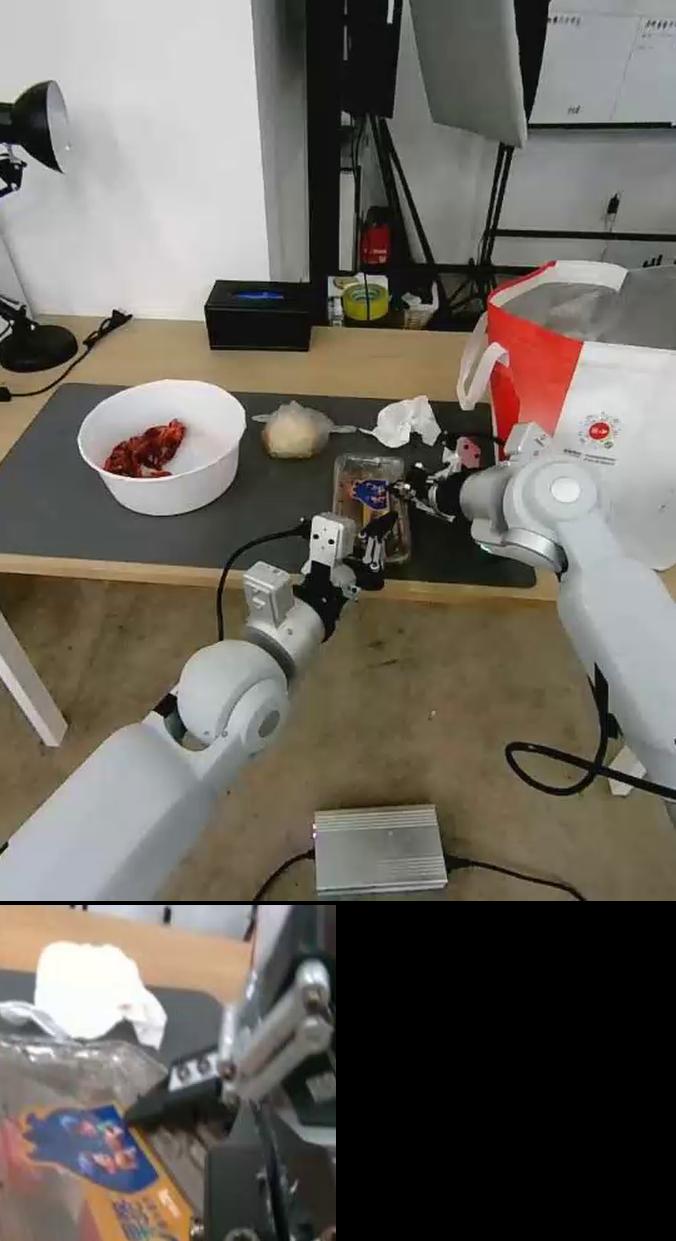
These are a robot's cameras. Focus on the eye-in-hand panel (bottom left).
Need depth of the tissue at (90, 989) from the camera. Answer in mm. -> 364
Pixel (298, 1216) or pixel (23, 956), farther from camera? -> pixel (23, 956)
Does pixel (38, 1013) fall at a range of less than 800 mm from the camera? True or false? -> True.
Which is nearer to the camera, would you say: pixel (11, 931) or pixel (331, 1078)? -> pixel (331, 1078)
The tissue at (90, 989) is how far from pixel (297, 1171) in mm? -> 280
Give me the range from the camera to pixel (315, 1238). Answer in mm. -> 90
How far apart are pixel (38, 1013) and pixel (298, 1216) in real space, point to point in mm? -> 273
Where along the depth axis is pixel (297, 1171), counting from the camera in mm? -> 108
